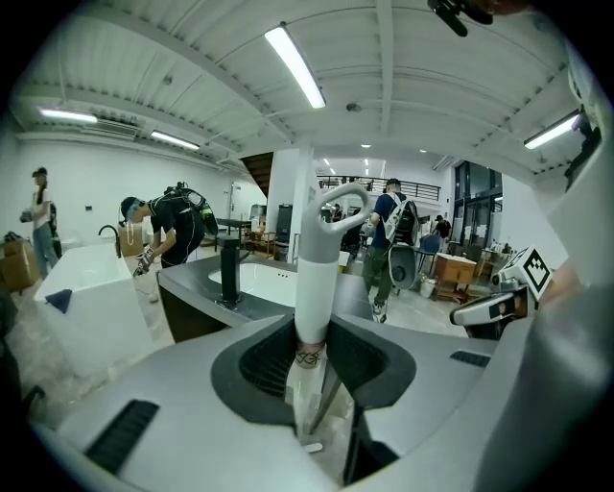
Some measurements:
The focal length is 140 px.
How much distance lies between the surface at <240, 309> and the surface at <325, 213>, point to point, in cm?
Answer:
My estimate is 280.2 cm.
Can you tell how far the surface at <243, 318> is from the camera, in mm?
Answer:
Looks like 329 mm.
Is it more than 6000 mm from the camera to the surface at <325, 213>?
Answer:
No
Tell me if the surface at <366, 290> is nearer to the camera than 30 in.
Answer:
Yes
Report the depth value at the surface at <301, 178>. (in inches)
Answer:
Somewhere near 108.4 in.
